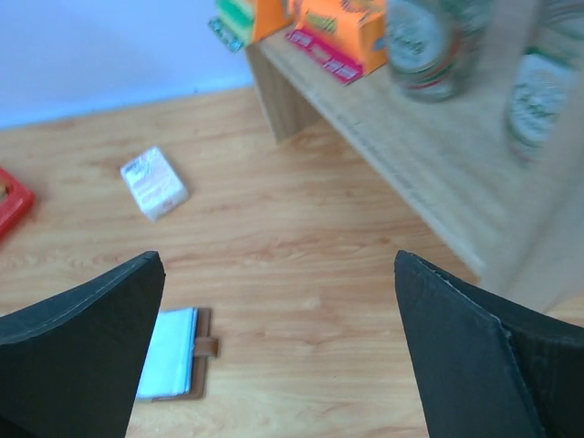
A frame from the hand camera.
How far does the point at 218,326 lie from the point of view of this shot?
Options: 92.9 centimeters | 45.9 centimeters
45.9 centimeters
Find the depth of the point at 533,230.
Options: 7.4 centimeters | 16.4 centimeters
16.4 centimeters
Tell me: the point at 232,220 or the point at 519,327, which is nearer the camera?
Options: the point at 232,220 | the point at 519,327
the point at 519,327
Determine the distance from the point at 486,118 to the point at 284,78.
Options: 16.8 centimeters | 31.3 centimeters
31.3 centimeters
